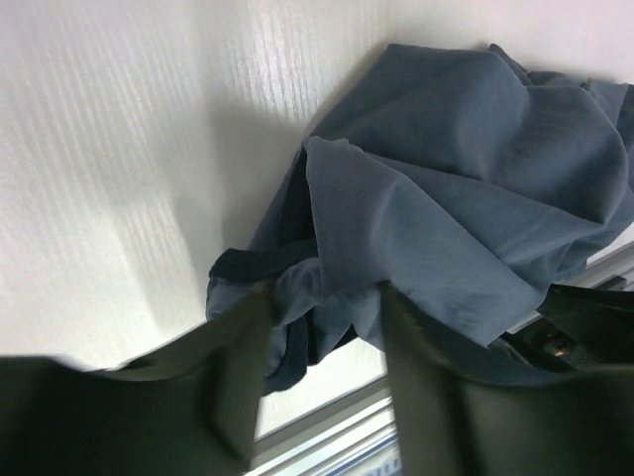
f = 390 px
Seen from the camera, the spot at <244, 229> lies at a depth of 215 mm.
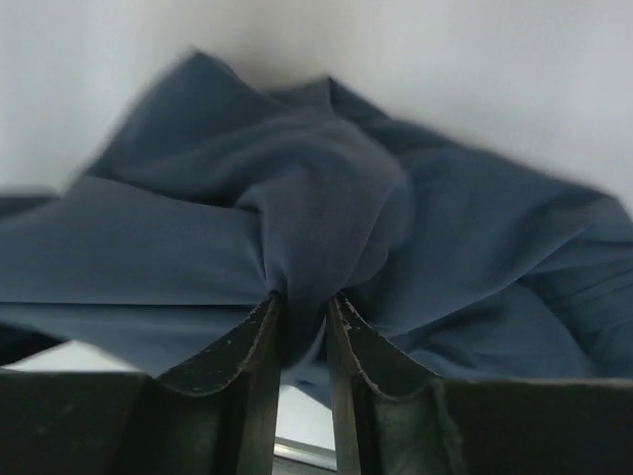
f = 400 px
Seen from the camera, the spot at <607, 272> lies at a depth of 225 mm.
